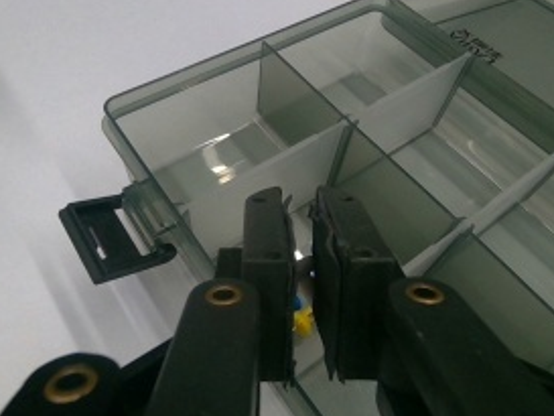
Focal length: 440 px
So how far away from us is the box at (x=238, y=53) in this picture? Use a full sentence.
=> The scene depth at the box at (x=238, y=53) is 159 millimetres.
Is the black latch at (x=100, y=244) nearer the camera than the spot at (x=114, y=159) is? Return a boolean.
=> true
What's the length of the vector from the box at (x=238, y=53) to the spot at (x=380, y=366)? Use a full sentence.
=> In the real scene, the box at (x=238, y=53) and the spot at (x=380, y=366) are separated by 122 millimetres, point to point.
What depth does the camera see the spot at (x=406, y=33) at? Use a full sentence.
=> The spot at (x=406, y=33) has a depth from the camera of 186 millimetres.
